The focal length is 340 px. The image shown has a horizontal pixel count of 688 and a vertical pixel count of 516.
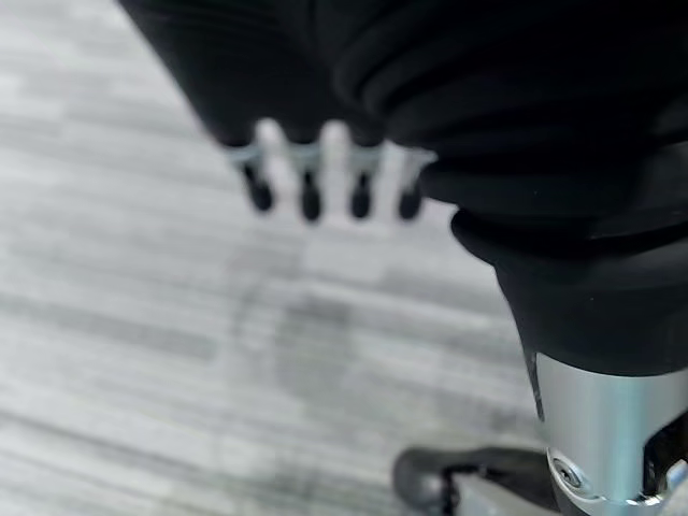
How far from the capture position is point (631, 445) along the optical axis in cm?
10.5

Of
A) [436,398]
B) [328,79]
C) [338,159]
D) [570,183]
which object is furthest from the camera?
[338,159]

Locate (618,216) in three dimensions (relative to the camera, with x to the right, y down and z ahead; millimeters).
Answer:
(54, -12, 68)

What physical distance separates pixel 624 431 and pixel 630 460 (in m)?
0.01

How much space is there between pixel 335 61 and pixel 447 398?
382mm

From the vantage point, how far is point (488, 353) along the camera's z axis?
0.41 meters

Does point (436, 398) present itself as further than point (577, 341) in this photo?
Yes

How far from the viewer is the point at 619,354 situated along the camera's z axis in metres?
0.09

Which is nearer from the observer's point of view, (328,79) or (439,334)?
(328,79)

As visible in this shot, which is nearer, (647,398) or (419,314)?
(647,398)

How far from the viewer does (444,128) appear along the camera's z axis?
7.4cm

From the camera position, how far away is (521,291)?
0.09m

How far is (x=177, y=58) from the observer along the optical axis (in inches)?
3.38

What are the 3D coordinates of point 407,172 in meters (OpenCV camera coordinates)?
(0.027, -0.050, 0.161)

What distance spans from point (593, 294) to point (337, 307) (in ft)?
1.13

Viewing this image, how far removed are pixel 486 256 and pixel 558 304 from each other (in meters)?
0.02

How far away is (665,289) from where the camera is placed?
79 millimetres

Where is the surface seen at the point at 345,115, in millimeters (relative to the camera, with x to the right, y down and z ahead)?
(-2, -54, 113)

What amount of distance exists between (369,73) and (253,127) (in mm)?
53

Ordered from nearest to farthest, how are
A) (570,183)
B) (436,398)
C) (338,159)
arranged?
(570,183) < (436,398) < (338,159)

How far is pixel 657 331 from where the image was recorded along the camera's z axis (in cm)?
8.6

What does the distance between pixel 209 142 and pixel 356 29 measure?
1.579 ft

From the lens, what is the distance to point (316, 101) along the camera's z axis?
10.4cm
